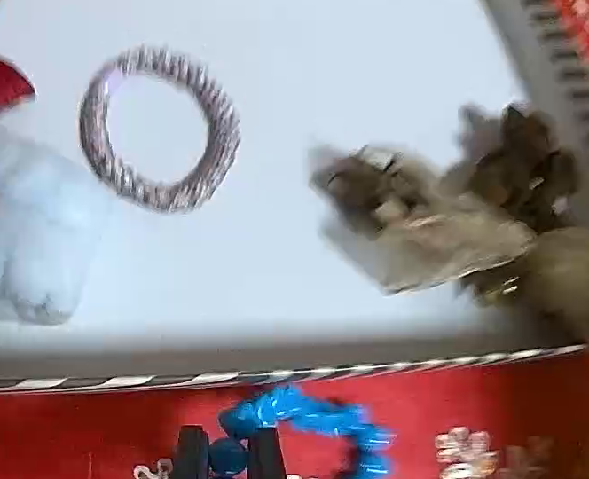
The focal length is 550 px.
closest to cam between the spot at pixel 49,159 and the spot at pixel 545,28? spot at pixel 49,159
Tell me the distance from the viewpoint to the spot at pixel 373,295. Report lengths in centimetres. Leave out the unit. 18.4
The spot at pixel 223,50 is how far from the camera? Report lengths in centimetres. Leave out the unit. 20.4
